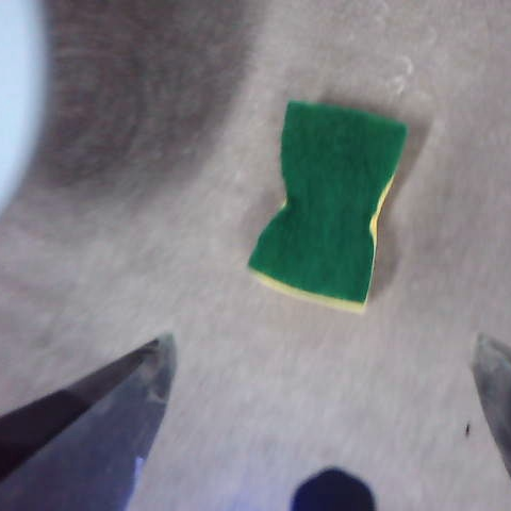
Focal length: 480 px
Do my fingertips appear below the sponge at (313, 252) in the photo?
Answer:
Yes.
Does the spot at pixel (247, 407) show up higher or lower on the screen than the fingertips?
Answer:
Lower.
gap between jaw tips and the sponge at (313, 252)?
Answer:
4.6 inches.
